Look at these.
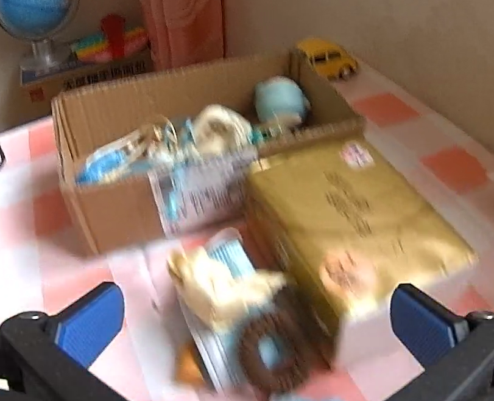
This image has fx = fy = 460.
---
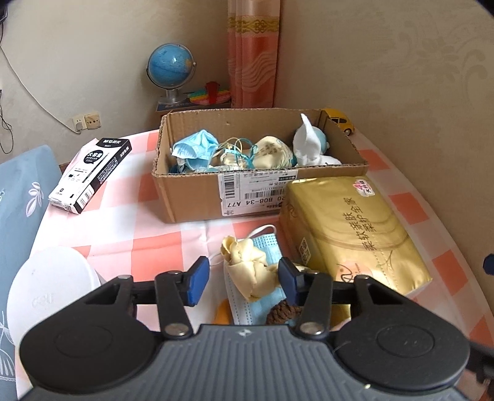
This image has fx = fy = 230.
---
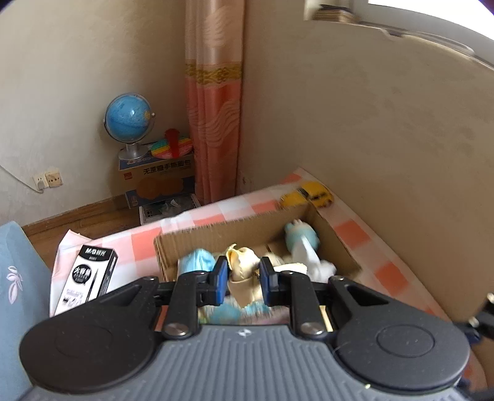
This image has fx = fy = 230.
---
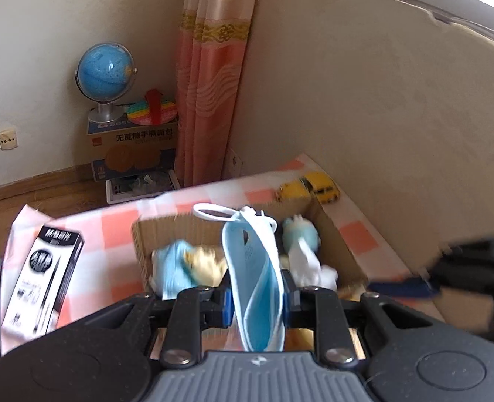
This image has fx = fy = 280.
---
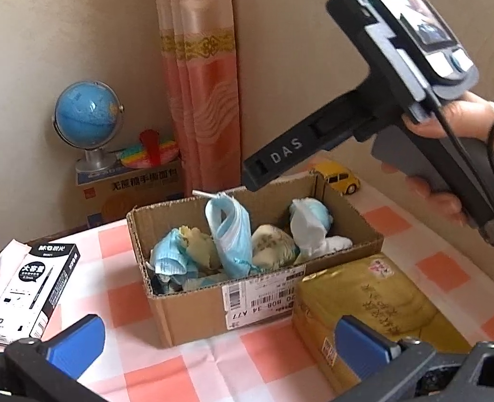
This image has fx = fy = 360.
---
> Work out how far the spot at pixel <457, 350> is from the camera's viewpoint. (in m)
0.216m
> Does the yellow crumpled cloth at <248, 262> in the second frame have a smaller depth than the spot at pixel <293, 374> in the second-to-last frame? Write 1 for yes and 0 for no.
0
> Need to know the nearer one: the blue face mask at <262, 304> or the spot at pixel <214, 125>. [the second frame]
the blue face mask at <262, 304>
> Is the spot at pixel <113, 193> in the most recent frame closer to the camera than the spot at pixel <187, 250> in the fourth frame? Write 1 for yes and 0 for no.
0
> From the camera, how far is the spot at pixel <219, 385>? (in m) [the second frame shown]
0.042m
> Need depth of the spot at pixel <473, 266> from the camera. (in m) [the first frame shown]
0.238m
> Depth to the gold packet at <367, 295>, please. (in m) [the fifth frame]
0.269m
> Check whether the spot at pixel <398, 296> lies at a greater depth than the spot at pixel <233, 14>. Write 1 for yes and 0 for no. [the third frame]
0
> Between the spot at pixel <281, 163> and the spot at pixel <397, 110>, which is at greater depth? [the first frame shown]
the spot at pixel <397, 110>
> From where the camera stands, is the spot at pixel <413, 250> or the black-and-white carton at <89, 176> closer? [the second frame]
the spot at pixel <413, 250>
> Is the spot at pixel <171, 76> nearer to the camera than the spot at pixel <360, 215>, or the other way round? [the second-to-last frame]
the spot at pixel <360, 215>
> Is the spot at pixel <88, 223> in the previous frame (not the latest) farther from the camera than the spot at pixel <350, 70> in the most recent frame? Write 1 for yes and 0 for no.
0
